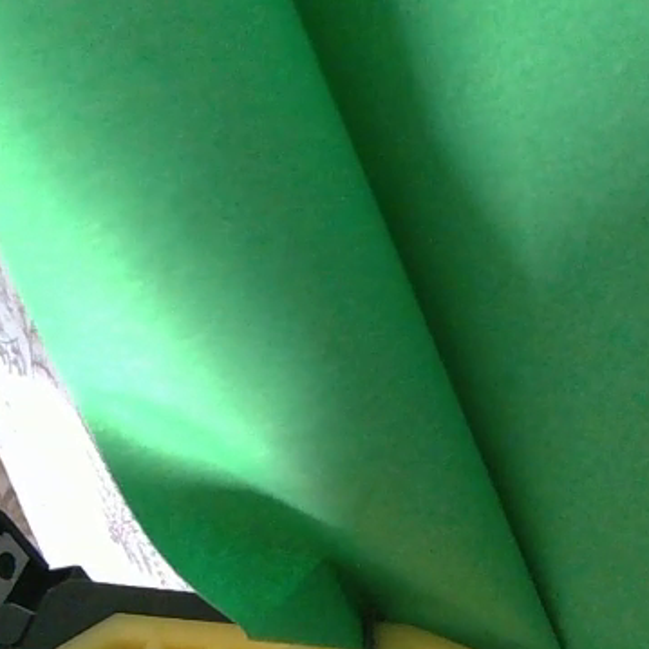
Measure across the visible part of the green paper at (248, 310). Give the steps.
Real size ≈ 3.4 cm
Edges: (69, 385), (393, 251)
Apparent size = √((393 − 69)² + (385 − 251)²) = 351 px
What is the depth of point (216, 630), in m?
0.120
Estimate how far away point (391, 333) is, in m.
0.067
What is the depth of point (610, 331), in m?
0.055
